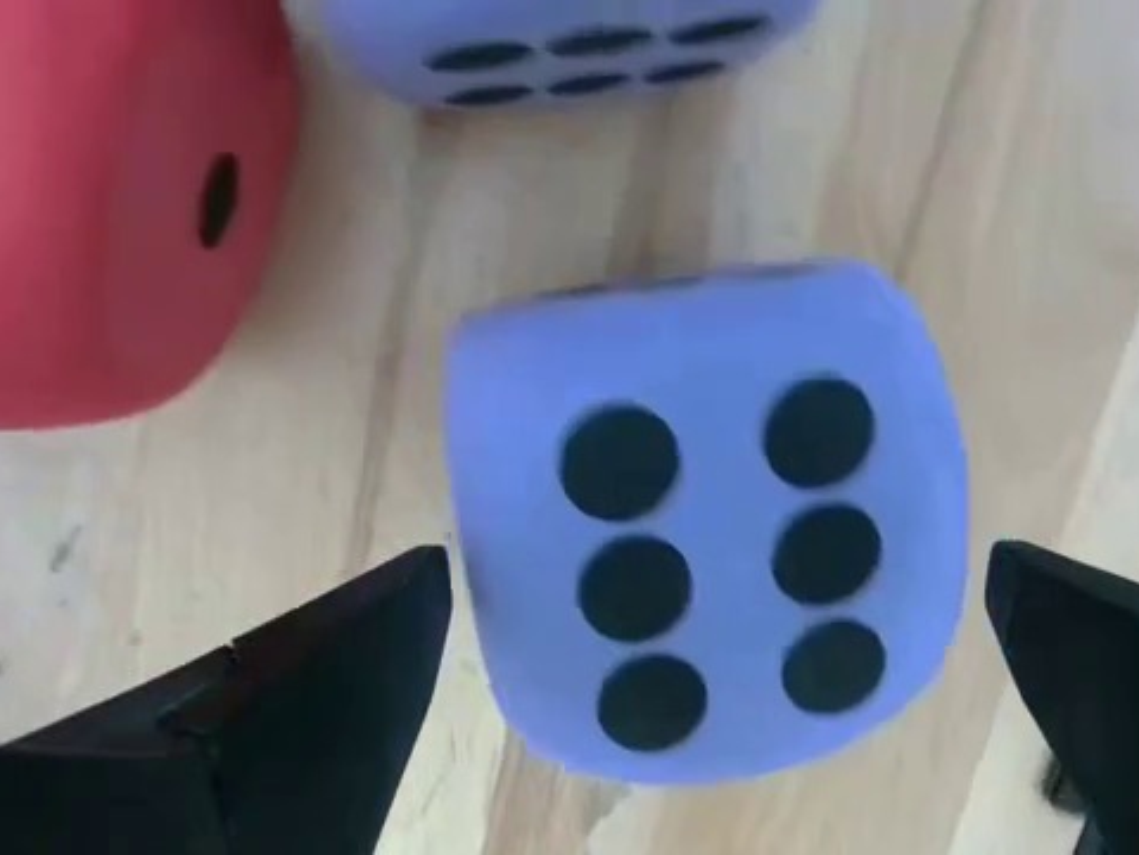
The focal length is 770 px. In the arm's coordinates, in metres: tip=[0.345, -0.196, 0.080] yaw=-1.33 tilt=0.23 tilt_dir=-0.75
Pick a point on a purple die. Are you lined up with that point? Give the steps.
Purple die: at (698, 514)
Spot straight below the gripper: (718, 569)
Offset right in the image ≈ -0.005 m
Offset up in the image ≈ 0.010 m
Image right, in the arm's axes = (cos(yaw), sin(yaw)) = (cos(-1.33), sin(-1.33)) = (0.238, -0.971)
Image up, in the arm's axes = (-sin(yaw), cos(yaw)) = (0.971, 0.238)
Move = offset right × image right + offset up × image up = -0.005 × (0.238, -0.971) + 0.010 × (0.971, 0.238) = (0.009, 0.007) m
Goal = tip + move = (0.345, -0.196) + (0.009, 0.007) = (0.354, -0.189) m
Length of the move = √(0.009² + 0.007²) = 0.011 m
Lined up (within 0.02 m)? 0.011 < 0.02, so yes
